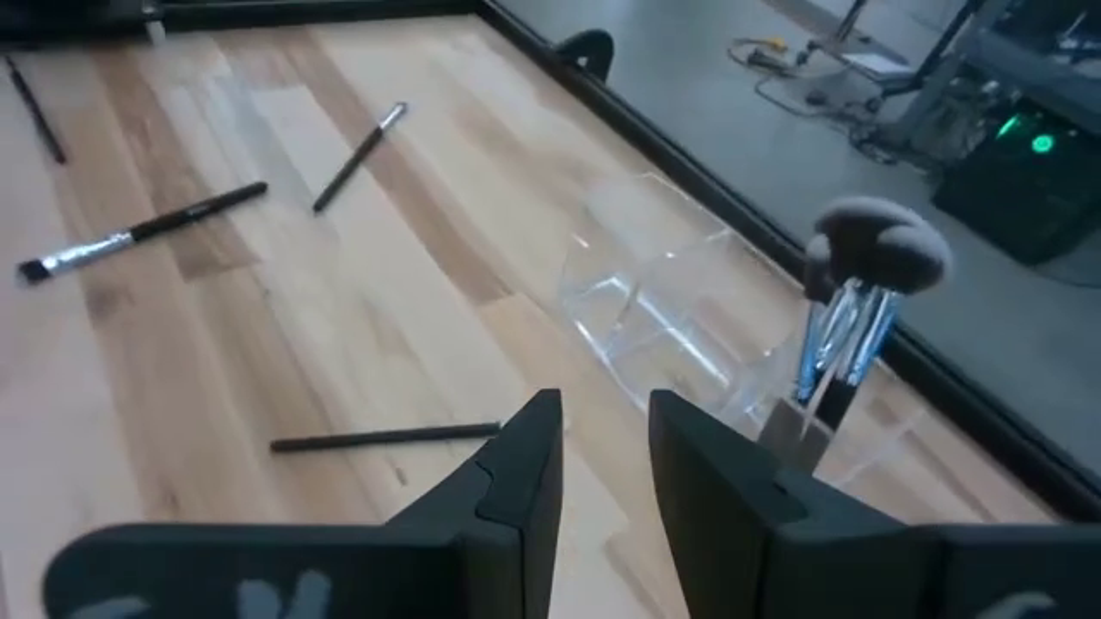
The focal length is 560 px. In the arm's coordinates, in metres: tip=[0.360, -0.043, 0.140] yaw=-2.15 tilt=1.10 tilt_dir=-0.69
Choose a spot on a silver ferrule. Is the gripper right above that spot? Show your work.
Silver ferrule: pixel (74, 257)
Spot straight below the gripper: (492, 612)
Error right in the picture ≈ -0.233 m
Error up in the picture ≈ 0.155 m
Picture right, in the arm's axes = (cos(yaw), sin(yaw)) = (cos(-2.15), sin(-2.15)) = (-0.547, -0.837)
Picture up, in the arm's axes = (-sin(yaw), cos(yaw)) = (0.837, -0.547)
Move = error right × picture right + error up × picture up = -0.233 × (-0.547, -0.837) + 0.155 × (0.837, -0.547) = (0.257, 0.110) m
Target = tip + move = (0.360, -0.043) + (0.257, 0.110) = (0.617, 0.067) m
Length of the move = √(0.257² + 0.110²) = 0.280 m
Lined up (within 0.02 m)? 0.280 ≥ 0.02, so no
